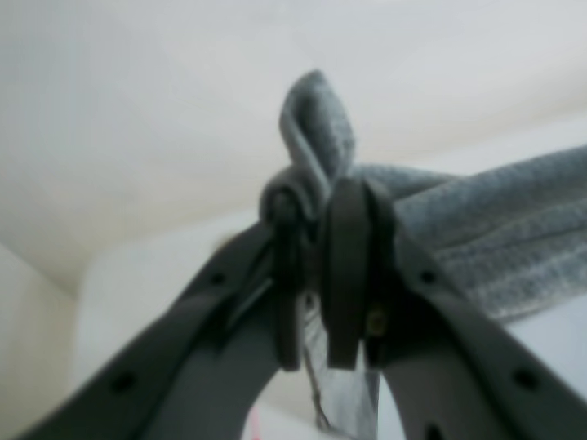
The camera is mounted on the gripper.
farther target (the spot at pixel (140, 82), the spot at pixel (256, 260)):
the spot at pixel (140, 82)
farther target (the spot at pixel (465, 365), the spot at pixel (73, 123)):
the spot at pixel (73, 123)
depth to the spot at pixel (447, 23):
43 cm
